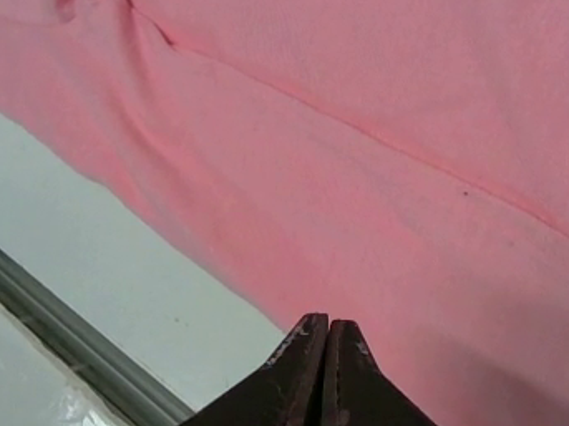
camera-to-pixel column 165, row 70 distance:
28 centimetres.
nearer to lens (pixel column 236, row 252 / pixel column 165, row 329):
Pixel column 236, row 252.
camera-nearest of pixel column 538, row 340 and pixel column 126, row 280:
Pixel column 538, row 340.
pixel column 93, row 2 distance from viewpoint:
31 centimetres.
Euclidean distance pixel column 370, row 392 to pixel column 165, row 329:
23 centimetres.
